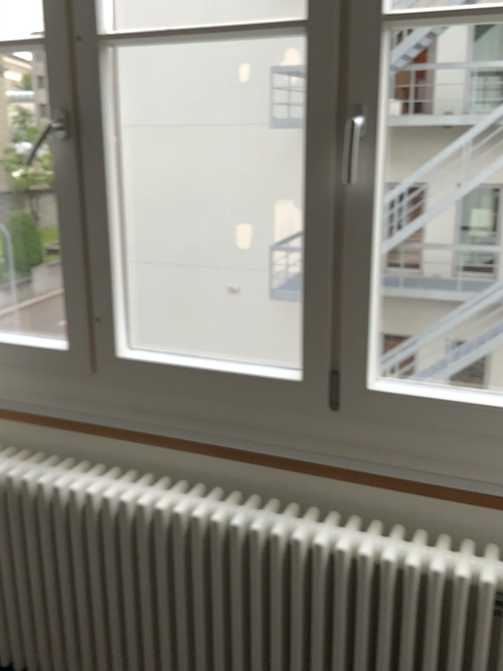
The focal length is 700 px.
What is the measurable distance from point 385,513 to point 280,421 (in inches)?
11.8

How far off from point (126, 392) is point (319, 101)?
2.79 ft

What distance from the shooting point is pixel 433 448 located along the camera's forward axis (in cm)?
150

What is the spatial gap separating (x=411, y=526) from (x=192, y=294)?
2.35 m

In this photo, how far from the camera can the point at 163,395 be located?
1726 millimetres

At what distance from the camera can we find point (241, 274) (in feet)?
12.0

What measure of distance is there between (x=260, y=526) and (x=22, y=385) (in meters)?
0.79

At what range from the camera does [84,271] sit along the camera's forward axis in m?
1.68

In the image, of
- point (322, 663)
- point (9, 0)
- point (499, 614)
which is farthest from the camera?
point (9, 0)

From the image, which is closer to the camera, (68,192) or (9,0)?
(68,192)

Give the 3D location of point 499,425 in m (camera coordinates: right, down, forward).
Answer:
(0.49, 0.18, 1.42)

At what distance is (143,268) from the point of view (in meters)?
3.64

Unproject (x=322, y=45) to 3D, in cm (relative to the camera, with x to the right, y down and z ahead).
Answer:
(14, -55, 131)

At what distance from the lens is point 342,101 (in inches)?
53.0

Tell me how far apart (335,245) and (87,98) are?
2.14 ft

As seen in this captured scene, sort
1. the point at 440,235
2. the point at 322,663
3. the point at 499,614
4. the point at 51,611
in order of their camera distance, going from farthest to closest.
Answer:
the point at 440,235 → the point at 51,611 → the point at 322,663 → the point at 499,614

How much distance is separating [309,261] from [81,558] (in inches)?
36.4

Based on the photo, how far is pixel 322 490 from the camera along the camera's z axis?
1589mm

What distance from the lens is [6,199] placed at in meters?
2.35

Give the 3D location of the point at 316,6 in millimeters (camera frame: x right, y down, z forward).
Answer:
(122, -615, 1294)

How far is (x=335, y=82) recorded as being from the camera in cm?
133

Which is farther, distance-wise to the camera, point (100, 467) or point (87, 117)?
point (100, 467)

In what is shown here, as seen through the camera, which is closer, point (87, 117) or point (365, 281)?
point (365, 281)
